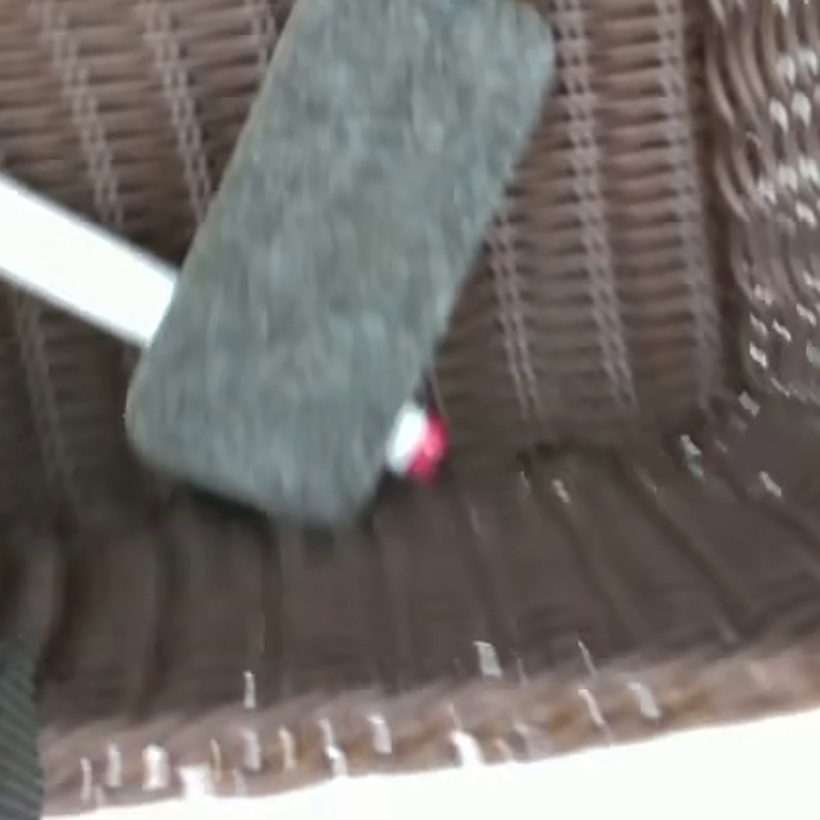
the black eraser block @ (343, 224) left-right relation to gripper: left
the white marker @ (24, 232) offset from gripper (L/R) (centimeters; use signs: + is right): -7.6
fingers to the white marker @ (24, 232) forward along the gripper's pointing direction (centimeters): 12.3
the black eraser block @ (343, 224) ahead of fingertips along the tool axis (centimeters): 11.7
